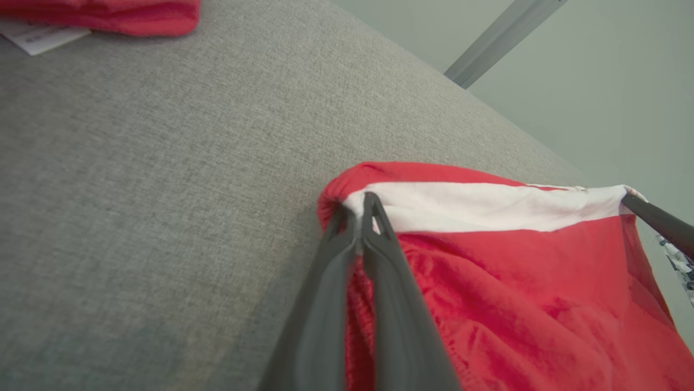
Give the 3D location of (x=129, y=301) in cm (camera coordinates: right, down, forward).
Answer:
(-6.8, 3.6, 7.9)

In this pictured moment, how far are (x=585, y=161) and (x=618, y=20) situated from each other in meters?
0.386

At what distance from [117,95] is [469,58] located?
2.026ft

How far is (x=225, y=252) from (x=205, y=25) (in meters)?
0.127

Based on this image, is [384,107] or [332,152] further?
[384,107]

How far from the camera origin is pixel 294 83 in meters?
0.155

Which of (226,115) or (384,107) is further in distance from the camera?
(384,107)

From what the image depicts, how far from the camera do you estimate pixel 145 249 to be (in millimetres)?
87

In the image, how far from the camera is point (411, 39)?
21.01 inches

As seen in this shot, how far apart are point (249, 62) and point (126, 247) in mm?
111

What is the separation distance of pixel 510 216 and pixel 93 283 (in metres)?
0.204

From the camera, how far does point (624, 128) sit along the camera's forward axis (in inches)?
24.26

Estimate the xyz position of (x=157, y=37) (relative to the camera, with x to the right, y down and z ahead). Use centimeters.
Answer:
(-9.3, -7.2, 12.6)

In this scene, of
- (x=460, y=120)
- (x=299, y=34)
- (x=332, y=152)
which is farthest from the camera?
(x=460, y=120)

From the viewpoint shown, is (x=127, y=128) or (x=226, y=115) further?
(x=226, y=115)

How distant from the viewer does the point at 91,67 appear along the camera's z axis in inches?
4.12

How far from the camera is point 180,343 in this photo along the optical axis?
0.081 metres

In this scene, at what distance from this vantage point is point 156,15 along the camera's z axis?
0.117 meters

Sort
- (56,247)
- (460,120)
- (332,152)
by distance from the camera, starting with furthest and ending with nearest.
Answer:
(460,120)
(332,152)
(56,247)

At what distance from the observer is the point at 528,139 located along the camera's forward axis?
1.060 feet

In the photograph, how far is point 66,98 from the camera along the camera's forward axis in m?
0.095

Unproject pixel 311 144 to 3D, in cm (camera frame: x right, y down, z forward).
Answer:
(-1.9, -2.2, 14.0)

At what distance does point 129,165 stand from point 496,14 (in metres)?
0.607
